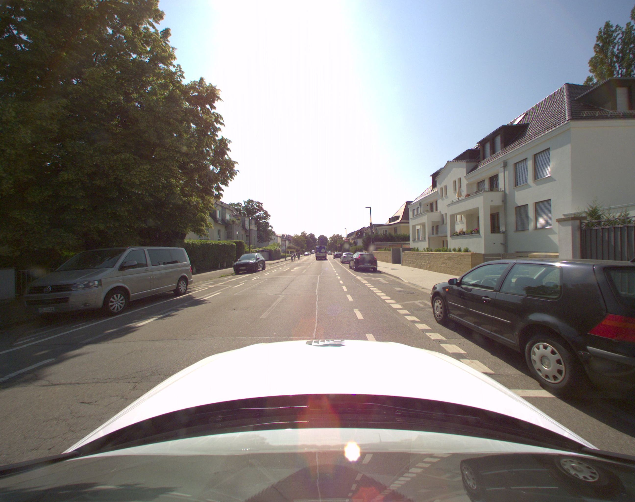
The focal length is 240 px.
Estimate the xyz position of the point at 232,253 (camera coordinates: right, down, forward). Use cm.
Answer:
(-1030, 49, 2745)

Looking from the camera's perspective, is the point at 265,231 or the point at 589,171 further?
the point at 265,231

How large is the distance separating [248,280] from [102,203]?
7.31 m

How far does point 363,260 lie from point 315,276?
488 cm

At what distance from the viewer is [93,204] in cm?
959

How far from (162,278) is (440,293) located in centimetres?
879

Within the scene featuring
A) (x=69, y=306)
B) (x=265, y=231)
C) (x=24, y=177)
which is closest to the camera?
(x=69, y=306)

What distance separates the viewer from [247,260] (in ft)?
66.2

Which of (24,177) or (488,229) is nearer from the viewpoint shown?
(24,177)

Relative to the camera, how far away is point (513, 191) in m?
16.4

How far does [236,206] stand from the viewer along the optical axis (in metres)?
58.6

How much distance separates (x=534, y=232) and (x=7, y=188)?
2401cm

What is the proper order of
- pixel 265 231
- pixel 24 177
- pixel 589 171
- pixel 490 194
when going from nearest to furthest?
1. pixel 24 177
2. pixel 589 171
3. pixel 490 194
4. pixel 265 231

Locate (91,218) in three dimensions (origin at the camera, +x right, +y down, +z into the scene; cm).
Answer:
(-895, -118, 925)

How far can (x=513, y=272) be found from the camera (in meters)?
3.39

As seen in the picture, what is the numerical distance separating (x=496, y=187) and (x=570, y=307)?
1885cm

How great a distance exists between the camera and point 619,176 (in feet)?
41.2

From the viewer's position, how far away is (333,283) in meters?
11.5

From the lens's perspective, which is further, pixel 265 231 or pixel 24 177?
pixel 265 231

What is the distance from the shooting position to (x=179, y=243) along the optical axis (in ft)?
56.8

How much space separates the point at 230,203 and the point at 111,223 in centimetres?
5134

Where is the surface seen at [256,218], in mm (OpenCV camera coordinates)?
(-15494, -7220, 56623)

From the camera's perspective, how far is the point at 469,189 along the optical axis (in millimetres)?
21596
